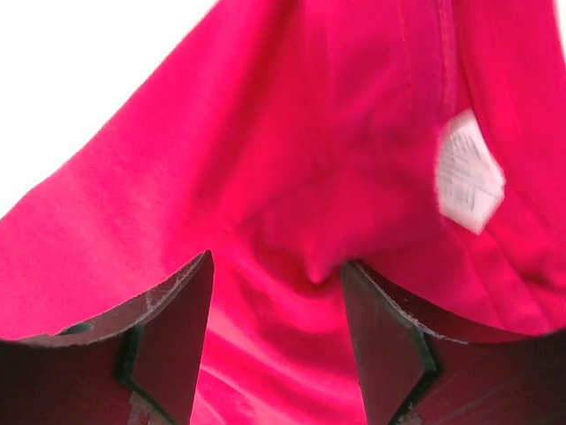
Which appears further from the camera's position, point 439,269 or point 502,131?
point 439,269

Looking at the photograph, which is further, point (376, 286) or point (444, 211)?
point (444, 211)

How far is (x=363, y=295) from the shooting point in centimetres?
11.1

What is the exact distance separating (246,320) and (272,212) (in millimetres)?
52

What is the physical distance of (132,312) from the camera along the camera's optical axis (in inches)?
3.37

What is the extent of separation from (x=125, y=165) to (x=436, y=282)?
14.4 centimetres

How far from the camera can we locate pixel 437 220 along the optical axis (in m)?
0.131

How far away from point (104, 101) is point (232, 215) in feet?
0.292

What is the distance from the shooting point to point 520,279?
12.8 centimetres

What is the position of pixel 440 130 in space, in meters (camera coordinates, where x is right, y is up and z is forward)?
(0.055, 0.028, 0.121)

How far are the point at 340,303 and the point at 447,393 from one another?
93 mm

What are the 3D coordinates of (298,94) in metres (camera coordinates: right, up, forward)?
(0.006, 0.044, 0.131)

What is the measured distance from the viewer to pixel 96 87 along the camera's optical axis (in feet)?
0.563

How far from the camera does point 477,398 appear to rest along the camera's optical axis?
53 mm

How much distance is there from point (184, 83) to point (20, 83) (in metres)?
0.117

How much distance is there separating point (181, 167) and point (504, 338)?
12.9 cm

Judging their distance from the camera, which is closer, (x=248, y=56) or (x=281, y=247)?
(x=248, y=56)

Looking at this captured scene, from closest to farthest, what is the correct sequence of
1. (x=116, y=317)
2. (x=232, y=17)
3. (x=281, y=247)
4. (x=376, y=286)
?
(x=116, y=317), (x=376, y=286), (x=232, y=17), (x=281, y=247)

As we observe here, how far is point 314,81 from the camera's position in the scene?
127 millimetres

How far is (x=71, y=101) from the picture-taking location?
181 millimetres

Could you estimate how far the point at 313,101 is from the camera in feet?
0.424

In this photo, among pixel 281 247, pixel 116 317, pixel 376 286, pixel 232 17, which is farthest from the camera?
pixel 281 247

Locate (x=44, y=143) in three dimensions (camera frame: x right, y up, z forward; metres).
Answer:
(-0.137, 0.040, 0.197)
